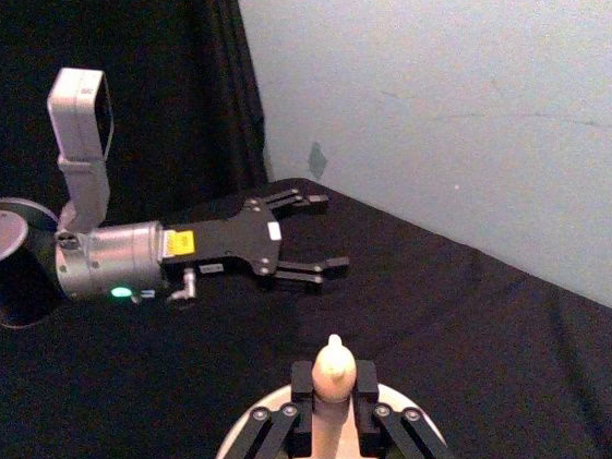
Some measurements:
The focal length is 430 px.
| depth order point (x=274, y=162) vs point (x=108, y=361) - farther | point (x=274, y=162) |
| point (x=79, y=347) distance to camera | 46.1 centimetres |
| point (x=424, y=439) distance from viewpoint | 12.0 centimetres |
| range to point (x=229, y=414) | 35.5 centimetres |
| estimated depth of point (x=1, y=207) | 32.2 centimetres |
